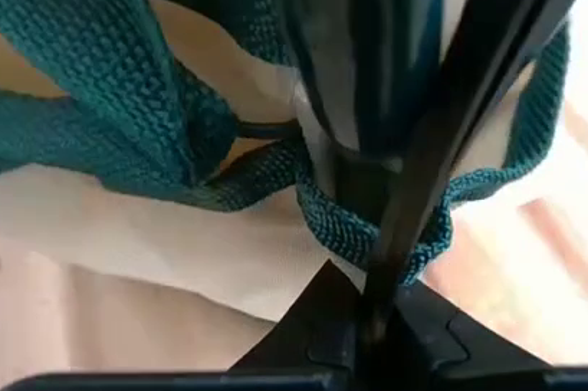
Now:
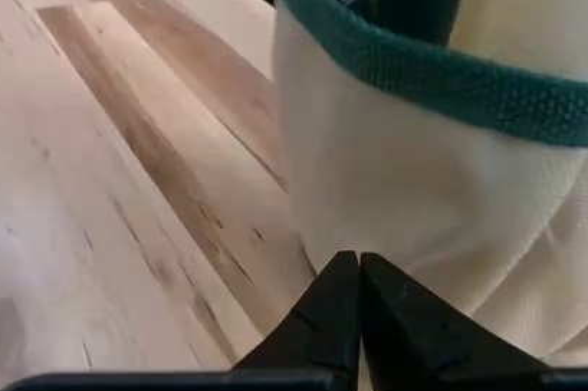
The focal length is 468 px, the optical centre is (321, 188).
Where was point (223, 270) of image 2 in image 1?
out of view
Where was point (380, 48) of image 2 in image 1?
moved
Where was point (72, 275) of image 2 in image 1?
out of view
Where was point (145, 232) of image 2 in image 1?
out of view
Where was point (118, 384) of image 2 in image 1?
on the gripper
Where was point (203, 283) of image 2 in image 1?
out of view
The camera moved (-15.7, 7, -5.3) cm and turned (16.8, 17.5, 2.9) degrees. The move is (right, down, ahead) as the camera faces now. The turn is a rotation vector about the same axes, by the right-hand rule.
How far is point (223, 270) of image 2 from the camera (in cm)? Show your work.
Same point in image 1: out of view, so can't triangulate
Depth ~ 16.3 cm
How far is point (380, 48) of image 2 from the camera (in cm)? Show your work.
Same point in image 1: it moved, so can't triangulate
Depth ~ 9.6 cm
